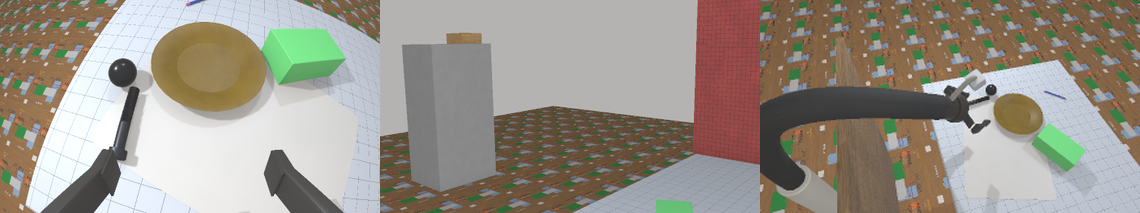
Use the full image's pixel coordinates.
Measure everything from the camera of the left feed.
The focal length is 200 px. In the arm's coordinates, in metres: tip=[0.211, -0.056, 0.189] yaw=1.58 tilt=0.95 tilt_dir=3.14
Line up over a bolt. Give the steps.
Bolt: at (125, 124)
Going straight down, the gripper lands at: (190, 179)
Gap right in the picture: about -0.084 m
Gap up in the picture: about 0.066 m
Picture right, in the arm's axes = (cos(yaw), sin(yaw)) = (cos(1.58), sin(1.58)) = (-0.009, 1.000)
Picture up, in the arm's axes = (-sin(yaw), cos(yaw)) = (-1.000, -0.009)
Move = gap right * picture right + gap up * picture up = -0.084 * (-0.009, 1.000) + 0.066 * (-1.000, -0.009) = (-0.065, -0.085) m
Goal = tip + move = (0.211, -0.056) + (-0.065, -0.085) = (0.146, -0.141) m
Distance to move = sqrt((-0.065)^2 + (-0.085)^2) = 0.107 m
Lined up already (within 0.02 m)? 0.107 >= 0.02, so no
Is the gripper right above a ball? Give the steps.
Ball: at (122, 72)
Going straight down, the gripper lands at: (190, 179)
Gap right in the picture: about -0.094 m
Gap up in the picture: about 0.133 m
Picture right, in the arm's axes = (cos(yaw), sin(yaw)) = (cos(1.58), sin(1.58)) = (-0.009, 1.000)
Picture up, in the arm's axes = (-sin(yaw), cos(yaw)) = (-1.000, -0.009)
Move = gap right * picture right + gap up * picture up = -0.094 * (-0.009, 1.000) + 0.133 * (-1.000, -0.009) = (-0.132, -0.095) m
Goal = tip + move = (0.211, -0.056) + (-0.132, -0.095) = (0.079, -0.151) m
Distance to move = sqrt((-0.132)^2 + (-0.095)^2) = 0.163 m
Lined up (within 0.02 m)? 0.163 >= 0.02, so no
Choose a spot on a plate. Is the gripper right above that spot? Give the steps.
Plate: at (208, 66)
Going straight down, the gripper lands at: (190, 179)
Gap right in the picture: about 0.027 m
Gap up in the picture: about 0.168 m
Picture right, in the arm's axes = (cos(yaw), sin(yaw)) = (cos(1.58), sin(1.58)) = (-0.009, 1.000)
Picture up, in the arm's axes = (-sin(yaw), cos(yaw)) = (-1.000, -0.009)
Move = gap right * picture right + gap up * picture up = 0.027 * (-0.009, 1.000) + 0.168 * (-1.000, -0.009) = (-0.168, 0.025) m
Goal = tip + move = (0.211, -0.056) + (-0.168, 0.025) = (0.043, -0.031) m
Distance to move = sqrt((-0.168)^2 + 0.025^2) = 0.170 m
Lined up (within 0.02 m)? 0.170 >= 0.02, so no
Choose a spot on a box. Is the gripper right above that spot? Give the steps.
Box: at (300, 54)
Going straight down, the gripper lands at: (190, 179)
Gap right in the picture: about 0.160 m
Gap up in the picture: about 0.164 m
Picture right, in the arm's axes = (cos(yaw), sin(yaw)) = (cos(1.58), sin(1.58)) = (-0.009, 1.000)
Picture up, in the arm's axes = (-sin(yaw), cos(yaw)) = (-1.000, -0.009)
Move = gap right * picture right + gap up * picture up = 0.160 * (-0.009, 1.000) + 0.164 * (-1.000, -0.009) = (-0.165, 0.159) m
Goal = tip + move = (0.211, -0.056) + (-0.165, 0.159) = (0.046, 0.103) m
Distance to move = sqrt((-0.165)^2 + 0.159^2) = 0.229 m
Lined up (within 0.02 m)? 0.229 >= 0.02, so no
